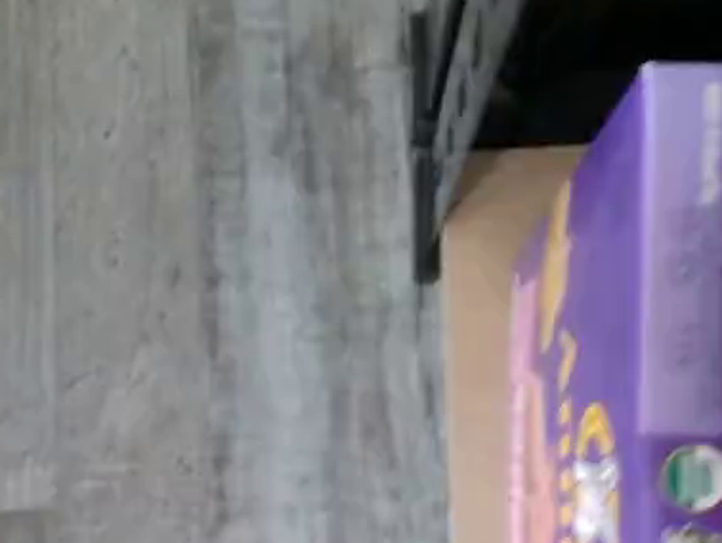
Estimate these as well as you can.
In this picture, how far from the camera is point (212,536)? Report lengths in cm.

It's roughly 43.6 cm from the lens.

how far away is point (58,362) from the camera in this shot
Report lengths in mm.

It's about 447 mm away.

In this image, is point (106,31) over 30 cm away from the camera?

Yes

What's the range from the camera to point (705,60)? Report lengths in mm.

Point (705,60) sits about 337 mm away.

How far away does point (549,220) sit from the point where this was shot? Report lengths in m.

About 0.286 m from the camera.

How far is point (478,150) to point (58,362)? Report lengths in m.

Around 0.184 m.

